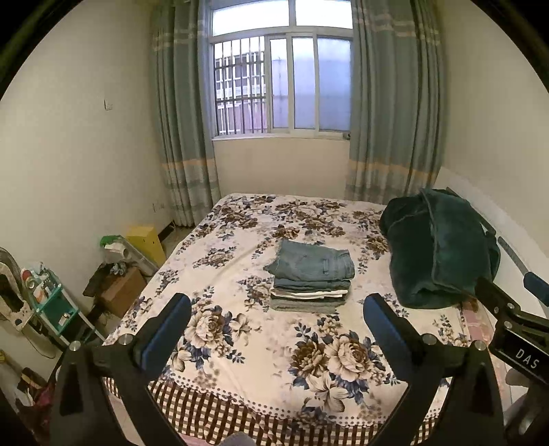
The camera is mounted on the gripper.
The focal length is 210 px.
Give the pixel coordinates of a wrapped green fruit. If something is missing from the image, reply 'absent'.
absent
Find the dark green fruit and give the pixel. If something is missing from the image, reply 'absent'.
absent
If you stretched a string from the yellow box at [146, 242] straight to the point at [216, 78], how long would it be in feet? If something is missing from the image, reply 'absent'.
6.1
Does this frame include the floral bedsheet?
Yes
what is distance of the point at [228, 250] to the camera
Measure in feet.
4.0
